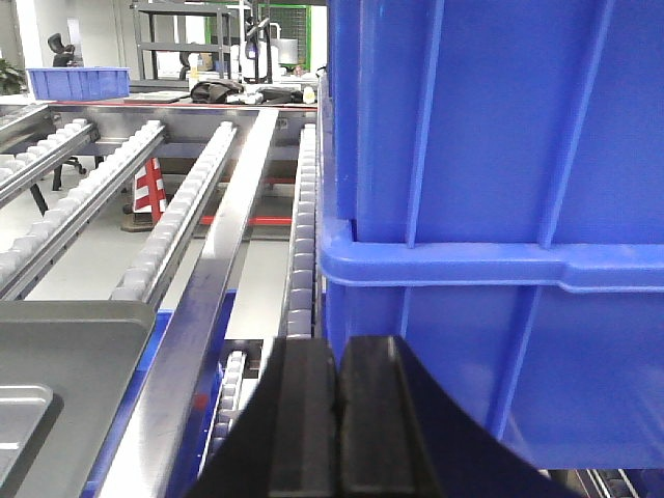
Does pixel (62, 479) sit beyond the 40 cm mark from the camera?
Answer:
no
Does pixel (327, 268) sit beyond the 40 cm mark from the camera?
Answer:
no
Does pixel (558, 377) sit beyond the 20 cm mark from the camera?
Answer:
yes
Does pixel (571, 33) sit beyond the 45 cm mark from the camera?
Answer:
no
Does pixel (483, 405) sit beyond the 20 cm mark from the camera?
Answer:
yes
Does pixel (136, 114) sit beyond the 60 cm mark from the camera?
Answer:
yes
